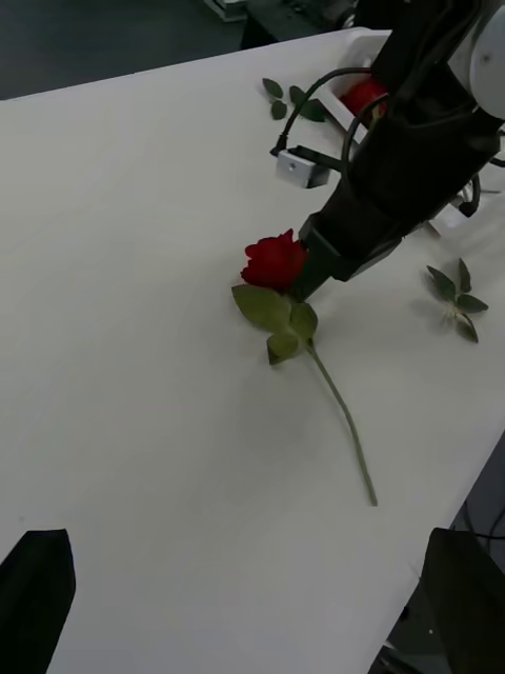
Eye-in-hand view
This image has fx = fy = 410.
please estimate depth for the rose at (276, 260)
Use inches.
Close to 17.0 inches.

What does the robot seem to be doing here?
A robot arm appears to be picking up or putting down a flower on a white table.

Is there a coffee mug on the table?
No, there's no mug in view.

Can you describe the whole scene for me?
A red rose with a long green stem lies on a white table, with a black robot gripper touching it near the bloom. Loose sprigs of green leaves are scattered nearby, and a white container holding something red sits toward the upper right. Dark gripper parts show at the bottom corners of the view.

